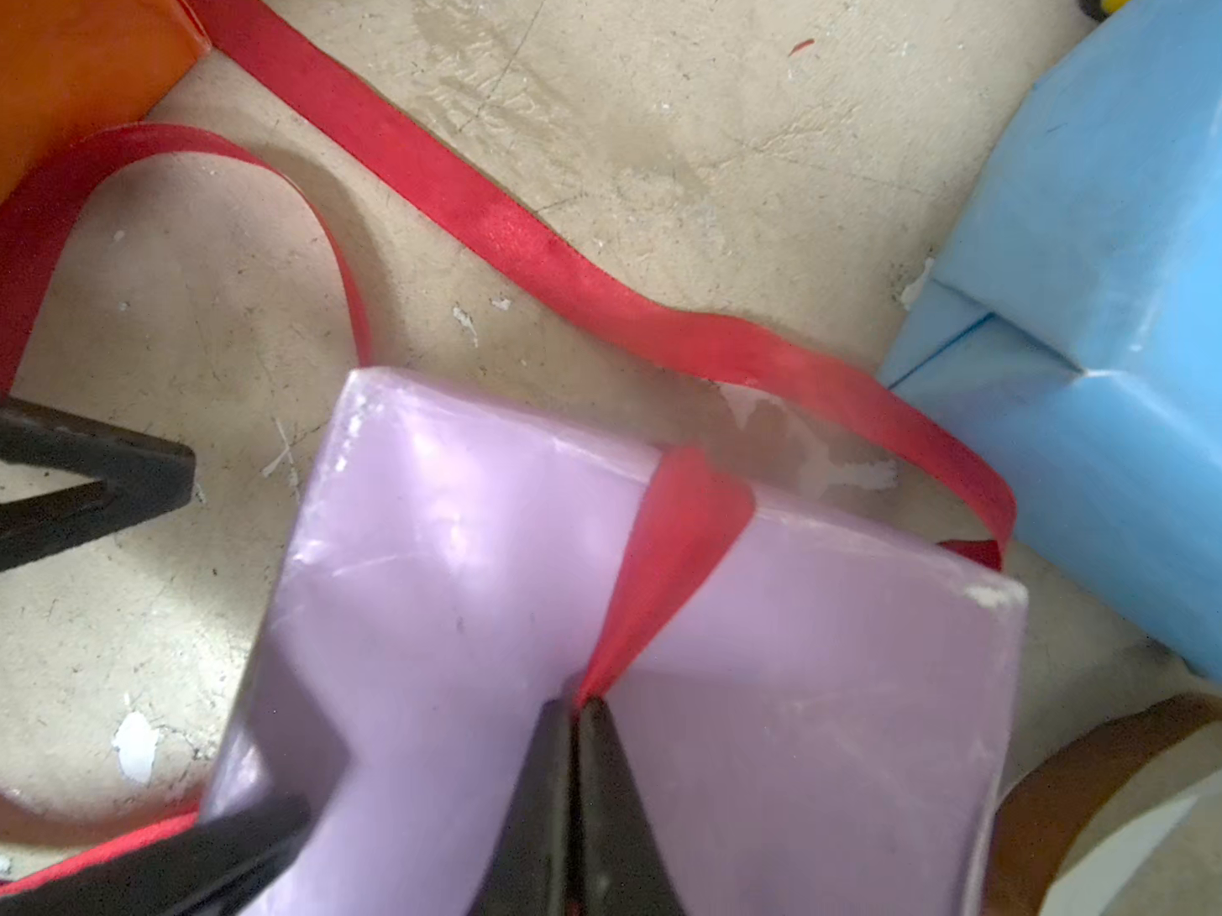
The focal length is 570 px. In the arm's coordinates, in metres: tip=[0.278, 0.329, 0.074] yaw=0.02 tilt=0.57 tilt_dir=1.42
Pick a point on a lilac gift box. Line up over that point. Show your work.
Lilac gift box: pixel (811, 711)
Going straight down, the gripper lands at: (546, 618)
Gap right in the image ≈ 0.041 m
Gap up in the image ≈ 0.003 m
Image right, in the arm's axes = (cos(yaw), sin(yaw)) = (cos(0.02), sin(0.02)) = (1.000, 0.020)
Image up, in the arm's axes = (-sin(yaw), cos(yaw)) = (-0.020, 1.000)
Move = gap right × image right + gap up × image up = 0.041 × (1.000, 0.020) + 0.003 × (-0.020, 1.000) = (0.041, 0.004) m
New position = tip + move = (0.278, 0.329) + (0.041, 0.004) = (0.319, 0.333) m
Length of the move = √(0.041² + 0.004²) = 0.041 m
Lined up before the move (within 0.02 m)? 0.041 ≥ 0.02, so no
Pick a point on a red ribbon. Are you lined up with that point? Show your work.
Red ribbon: pixel (716, 347)
Going straight down, the gripper lands at: (546, 618)
Gap right in the image ≈ 0.054 m
Gap up in the image ≈ 0.078 m
Image right, in the arm's axes = (cos(yaw), sin(yaw)) = (cos(0.02), sin(0.02)) = (1.000, 0.020)
Image up, in the arm's axes = (-sin(yaw), cos(yaw)) = (-0.020, 1.000)
Move = gap right × image right + gap up × image up = 0.054 × (1.000, 0.020) + 0.078 × (-0.020, 1.000) = (0.052, 0.079) m
New position = tip + move = (0.278, 0.329) + (0.052, 0.079) = (0.330, 0.408) m
Length of the move = √(0.052² + 0.079²) = 0.095 m
Lined up (within 0.02 m)? 0.095 ≥ 0.02, so no
